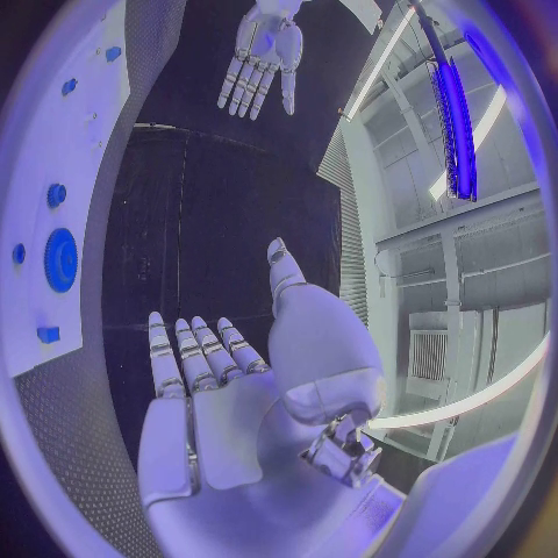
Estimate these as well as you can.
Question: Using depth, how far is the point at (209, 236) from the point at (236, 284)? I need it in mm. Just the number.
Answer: 254

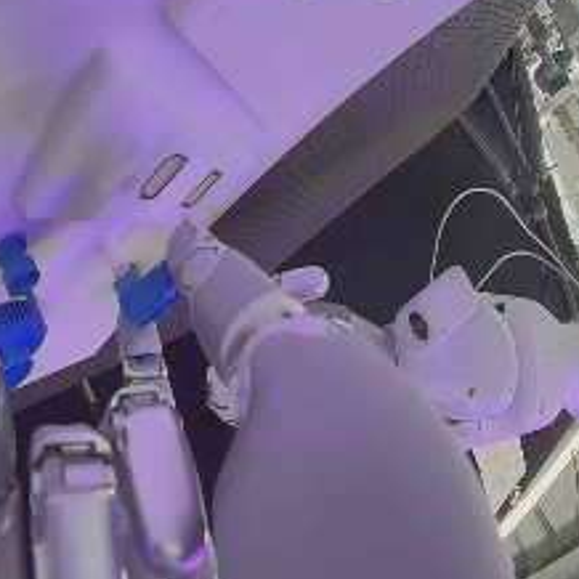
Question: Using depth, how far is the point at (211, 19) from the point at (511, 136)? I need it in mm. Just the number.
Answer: 713

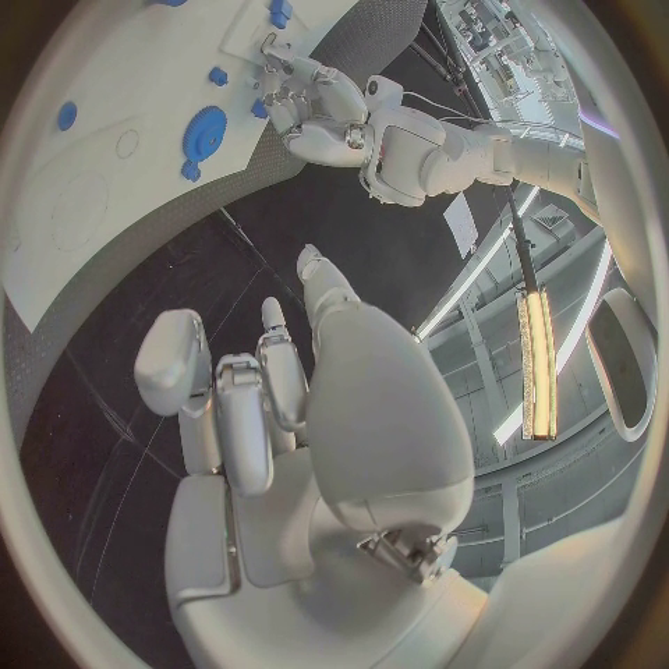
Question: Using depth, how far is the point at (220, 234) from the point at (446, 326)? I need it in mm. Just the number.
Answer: 3419

